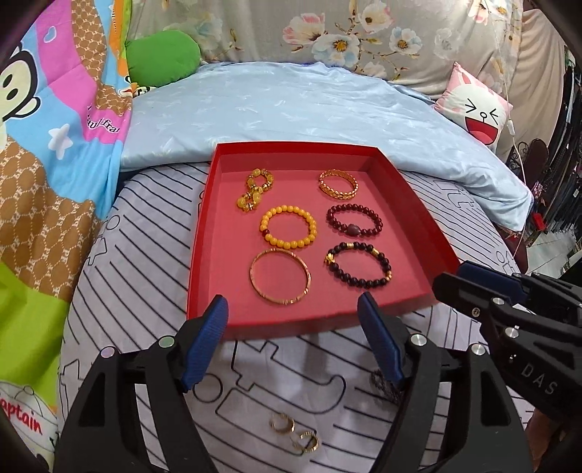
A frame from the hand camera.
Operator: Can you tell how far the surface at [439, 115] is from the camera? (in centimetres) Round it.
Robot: Roughly 72 centimetres
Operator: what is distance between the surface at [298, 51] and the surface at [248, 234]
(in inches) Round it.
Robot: Roughly 39 inches
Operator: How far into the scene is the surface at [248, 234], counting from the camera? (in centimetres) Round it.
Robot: Roughly 24 centimetres
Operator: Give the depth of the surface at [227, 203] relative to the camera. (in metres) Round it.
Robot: Roughly 0.27 metres
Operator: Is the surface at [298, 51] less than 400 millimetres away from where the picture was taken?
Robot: Nope
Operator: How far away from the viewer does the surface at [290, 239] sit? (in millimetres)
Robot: Roughly 244 millimetres
